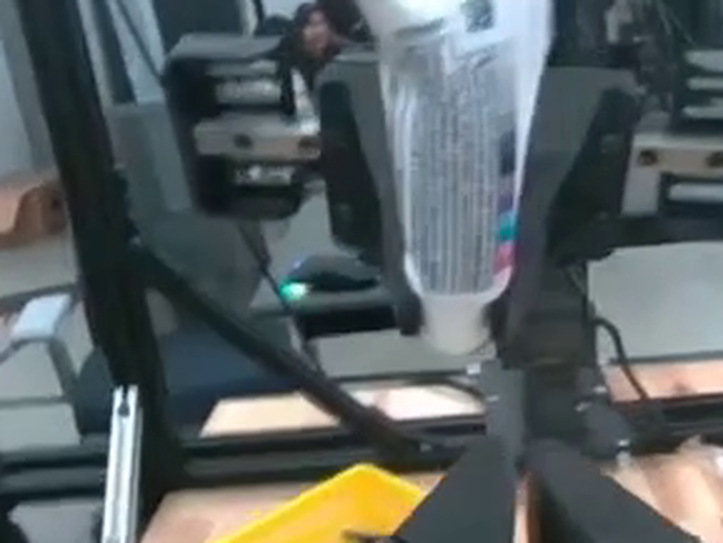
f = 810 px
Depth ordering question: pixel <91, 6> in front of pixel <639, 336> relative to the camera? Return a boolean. True
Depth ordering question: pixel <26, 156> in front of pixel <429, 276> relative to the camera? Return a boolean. False
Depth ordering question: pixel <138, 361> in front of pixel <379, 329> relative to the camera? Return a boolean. True
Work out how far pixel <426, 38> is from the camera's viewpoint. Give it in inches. 5.0 in.
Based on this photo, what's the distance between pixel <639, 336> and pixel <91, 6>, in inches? 104.4 in.
